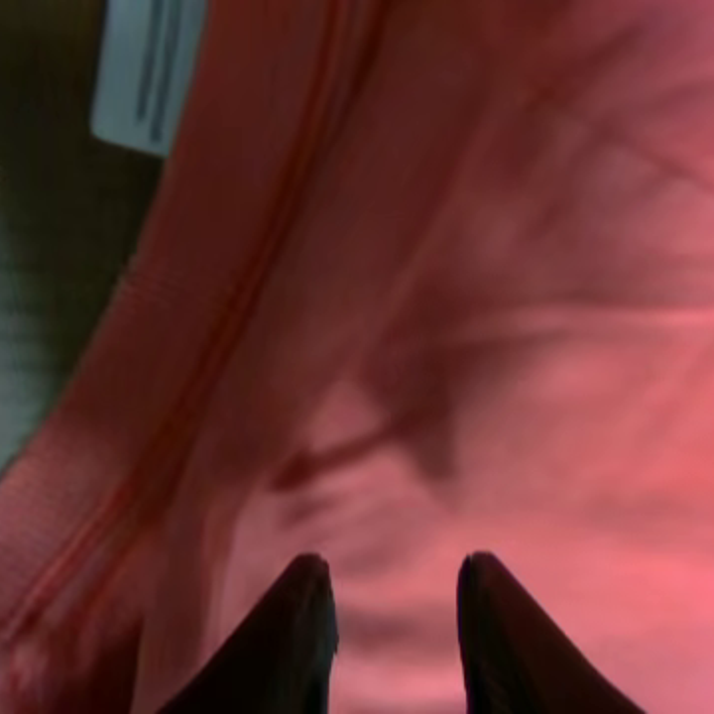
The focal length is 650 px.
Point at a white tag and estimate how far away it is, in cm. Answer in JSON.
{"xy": [143, 70], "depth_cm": 8.4}
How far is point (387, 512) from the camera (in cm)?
11.5
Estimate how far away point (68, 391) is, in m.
0.097
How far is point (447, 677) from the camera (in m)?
0.131
